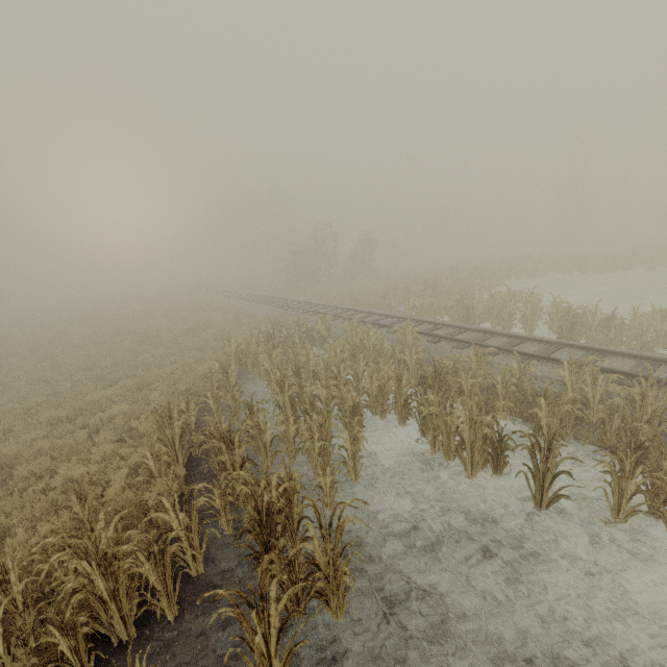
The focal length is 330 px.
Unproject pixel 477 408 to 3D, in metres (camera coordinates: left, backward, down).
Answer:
(-3.10, -7.17, 1.60)

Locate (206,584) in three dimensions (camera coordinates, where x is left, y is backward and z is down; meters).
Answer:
(2.03, -5.35, 4.02)

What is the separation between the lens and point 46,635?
4.38 meters

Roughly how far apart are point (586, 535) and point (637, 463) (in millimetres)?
1595

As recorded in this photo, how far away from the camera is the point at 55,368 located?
1659 cm

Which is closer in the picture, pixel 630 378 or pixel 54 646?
pixel 54 646

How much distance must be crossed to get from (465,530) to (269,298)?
2748 centimetres

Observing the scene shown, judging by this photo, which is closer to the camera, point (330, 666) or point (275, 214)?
point (330, 666)

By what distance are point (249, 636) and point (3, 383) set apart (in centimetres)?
1880

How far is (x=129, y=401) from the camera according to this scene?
1216 centimetres

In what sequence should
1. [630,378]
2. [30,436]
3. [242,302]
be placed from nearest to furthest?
[630,378], [30,436], [242,302]

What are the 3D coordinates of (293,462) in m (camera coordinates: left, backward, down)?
(0.96, -8.00, 3.09)

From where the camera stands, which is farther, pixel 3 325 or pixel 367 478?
pixel 3 325

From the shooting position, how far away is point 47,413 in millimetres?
11023

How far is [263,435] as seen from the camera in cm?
765

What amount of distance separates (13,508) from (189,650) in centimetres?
578

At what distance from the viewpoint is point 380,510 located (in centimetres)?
649

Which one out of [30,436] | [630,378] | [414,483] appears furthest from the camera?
[30,436]

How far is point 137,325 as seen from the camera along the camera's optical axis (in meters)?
26.6
